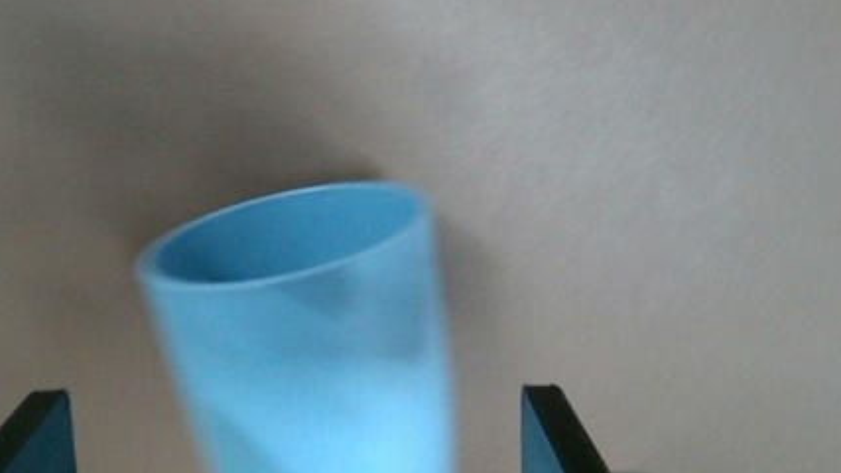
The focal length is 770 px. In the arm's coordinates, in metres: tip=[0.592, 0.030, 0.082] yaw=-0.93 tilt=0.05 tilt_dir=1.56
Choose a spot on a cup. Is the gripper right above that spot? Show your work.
Cup: pixel (298, 304)
Going straight down, the gripper lands at: (303, 387)
Gap right in the image ≈ -0.001 m
Gap up in the image ≈ 0.020 m
Image right, in the arm's axes = (cos(yaw), sin(yaw)) = (cos(-0.93), sin(-0.93)) = (0.598, -0.802)
Image up, in the arm's axes = (-sin(yaw), cos(yaw)) = (0.802, 0.598)
Move = gap right × image right + gap up × image up = -0.001 × (0.598, -0.802) + 0.020 × (0.802, 0.598) = (0.015, 0.013) m
Goal = tip + move = (0.592, 0.030) + (0.015, 0.013) = (0.607, 0.043) m
Distance to move = √(0.015² + 0.013²) = 0.01985 m
Lined up (within 0.02 m)? 0.01985 < 0.02, so yes
